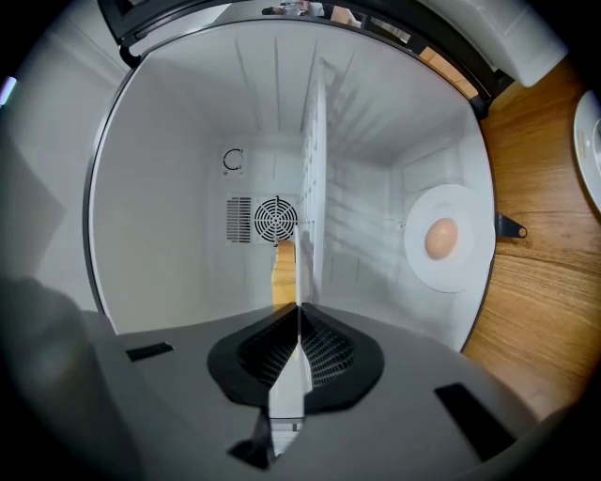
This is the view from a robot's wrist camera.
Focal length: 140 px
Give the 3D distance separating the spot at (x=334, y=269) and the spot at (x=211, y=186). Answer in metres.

0.299

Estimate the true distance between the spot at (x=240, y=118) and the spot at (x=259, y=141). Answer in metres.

0.061

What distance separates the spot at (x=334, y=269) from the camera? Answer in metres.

0.290

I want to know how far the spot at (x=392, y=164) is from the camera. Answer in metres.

0.268

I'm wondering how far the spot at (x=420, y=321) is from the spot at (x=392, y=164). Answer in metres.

0.324

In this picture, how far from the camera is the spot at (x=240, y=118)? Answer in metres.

0.188

